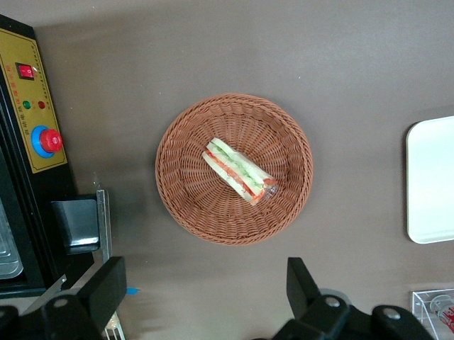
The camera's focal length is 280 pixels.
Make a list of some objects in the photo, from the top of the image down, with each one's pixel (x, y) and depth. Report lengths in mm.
white tray: [430, 144], 537 mm
wrapped sandwich: [252, 183], 459 mm
wicker basket: [194, 195], 574 mm
clear plastic box: [421, 300], 634 mm

